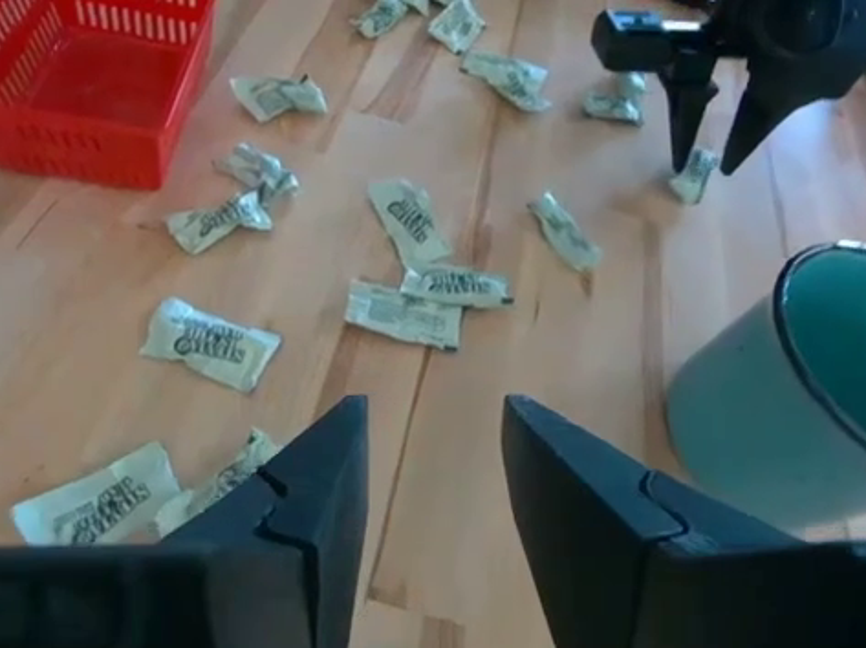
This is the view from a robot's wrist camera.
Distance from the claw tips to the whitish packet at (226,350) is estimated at nineteen centimetres.
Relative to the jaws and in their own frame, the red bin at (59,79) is twenty-one centimetres to the left, seven centimetres up and twenty-nine centimetres forward.
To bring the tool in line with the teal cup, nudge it right.
